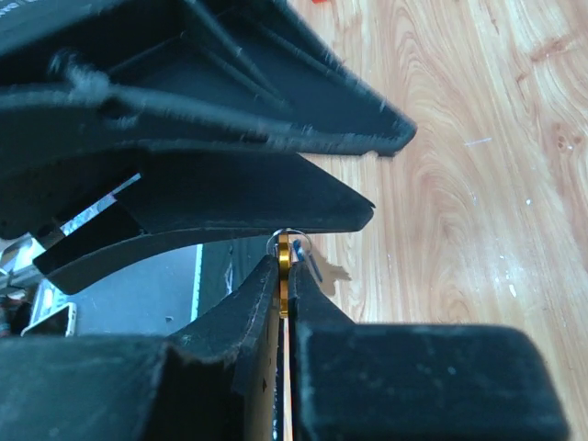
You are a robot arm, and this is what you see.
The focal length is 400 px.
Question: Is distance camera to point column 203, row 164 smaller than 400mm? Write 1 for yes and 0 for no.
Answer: 1

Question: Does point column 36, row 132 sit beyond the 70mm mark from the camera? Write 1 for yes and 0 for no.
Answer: 1

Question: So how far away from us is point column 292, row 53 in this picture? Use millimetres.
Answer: The range from the camera to point column 292, row 53 is 122mm.

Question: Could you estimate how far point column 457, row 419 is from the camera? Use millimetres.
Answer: Point column 457, row 419 appears at a camera distance of 29mm.

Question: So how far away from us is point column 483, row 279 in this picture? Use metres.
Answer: In this image, the depth of point column 483, row 279 is roughly 0.300m.

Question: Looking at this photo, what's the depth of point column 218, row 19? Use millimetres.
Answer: Relative to the camera, point column 218, row 19 sits at a depth of 123mm.

